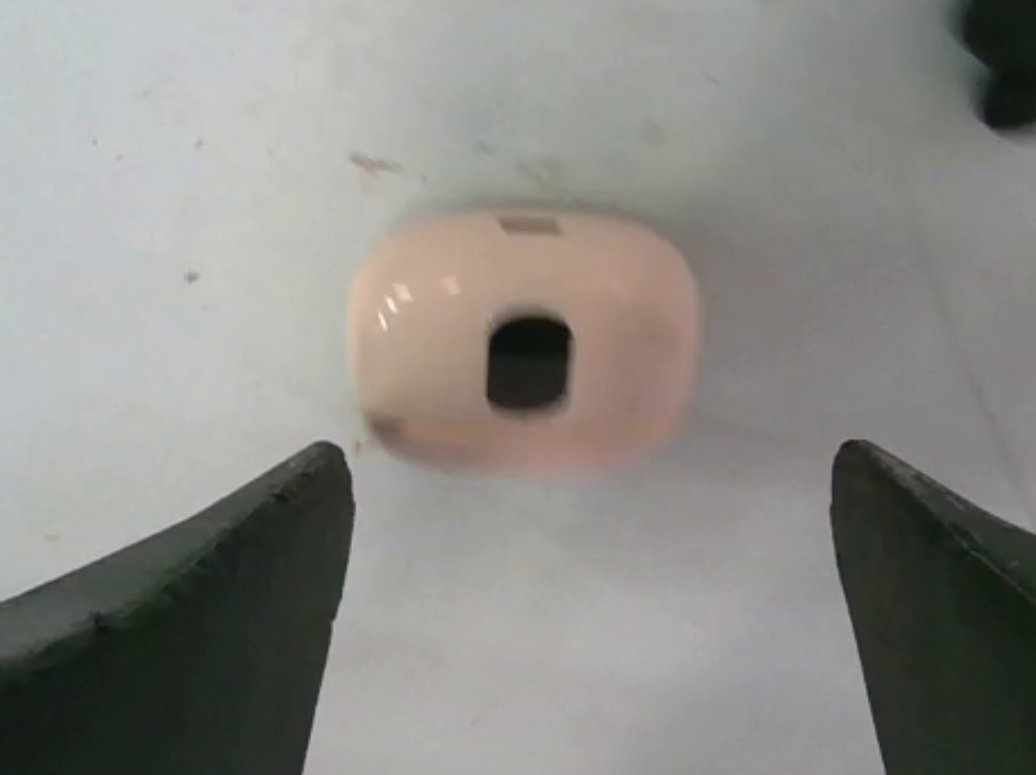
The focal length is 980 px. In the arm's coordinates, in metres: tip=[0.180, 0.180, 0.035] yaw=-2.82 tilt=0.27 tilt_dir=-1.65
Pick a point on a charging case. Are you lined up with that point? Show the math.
Charging case: at (524, 311)
Going straight down, the gripper lands at: (583, 441)
Error right in the image ~ -0.008 m
Error up in the image ~ 0.025 m
Image right, in the arm's axes = (cos(yaw), sin(yaw)) = (cos(-2.82), sin(-2.82)) = (-0.949, -0.316)
Image up, in the arm's axes = (-sin(yaw), cos(yaw)) = (0.316, -0.949)
Move = error right * image right + error up * image up = -0.008 * (-0.949, -0.316) + 0.025 * (0.316, -0.949) = (0.015, -0.021) m
Goal = tip + move = (0.180, 0.180) + (0.015, -0.021) = (0.195, 0.159) m
Length of the move = sqrt(0.015**2 + (-0.021)**2) = 0.026 m
Lined up (within 0.02 m)? 0.026 >= 0.02, so no
